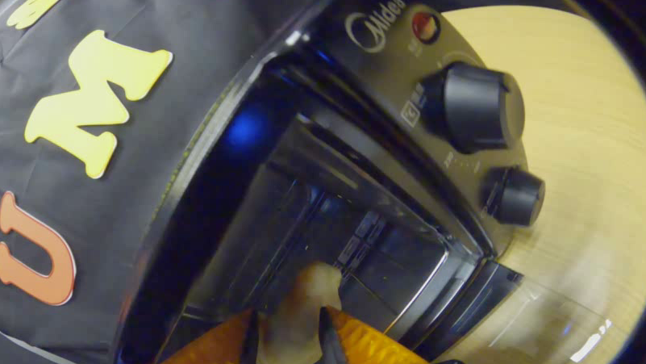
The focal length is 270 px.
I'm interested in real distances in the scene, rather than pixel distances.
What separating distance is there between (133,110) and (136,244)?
350 mm

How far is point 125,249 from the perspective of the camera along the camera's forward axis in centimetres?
44.1

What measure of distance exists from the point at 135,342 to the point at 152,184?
0.511 m

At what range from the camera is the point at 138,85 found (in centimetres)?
42.0

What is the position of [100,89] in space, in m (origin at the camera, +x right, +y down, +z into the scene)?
(-0.480, -0.266, 0.379)

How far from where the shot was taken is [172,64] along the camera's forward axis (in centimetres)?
44.4

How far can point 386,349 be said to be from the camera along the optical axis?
0.244 ft

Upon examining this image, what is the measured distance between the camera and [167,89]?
45.0 centimetres

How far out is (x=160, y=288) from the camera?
59mm

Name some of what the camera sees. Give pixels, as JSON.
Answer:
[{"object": "electric oven", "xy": [329, 181]}, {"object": "pale food", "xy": [296, 309]}]

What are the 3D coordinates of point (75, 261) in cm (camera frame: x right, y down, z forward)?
(-58.8, 19.7, 36.9)

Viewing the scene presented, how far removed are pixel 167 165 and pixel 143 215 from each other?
138 millimetres

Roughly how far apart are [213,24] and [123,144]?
0.379 metres

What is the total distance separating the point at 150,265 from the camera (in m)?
0.056

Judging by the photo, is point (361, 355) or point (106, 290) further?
point (106, 290)

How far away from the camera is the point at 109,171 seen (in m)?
0.418

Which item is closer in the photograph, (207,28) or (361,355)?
(361,355)
